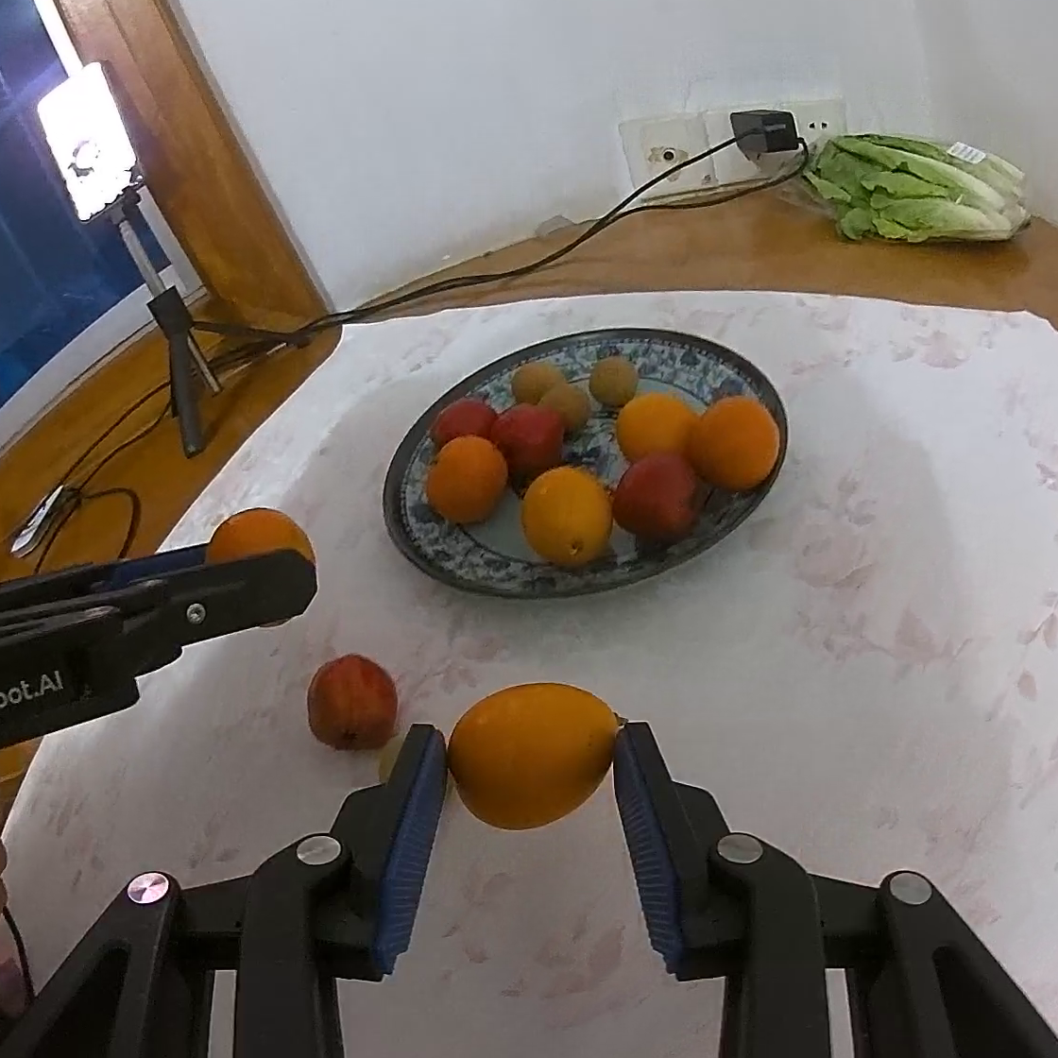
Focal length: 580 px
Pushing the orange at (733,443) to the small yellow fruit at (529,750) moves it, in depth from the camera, closer
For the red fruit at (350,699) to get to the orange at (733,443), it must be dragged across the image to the right.
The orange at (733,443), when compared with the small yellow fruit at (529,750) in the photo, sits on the right.
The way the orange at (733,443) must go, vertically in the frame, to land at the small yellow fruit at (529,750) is down.
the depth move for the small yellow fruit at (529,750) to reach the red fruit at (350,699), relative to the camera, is farther
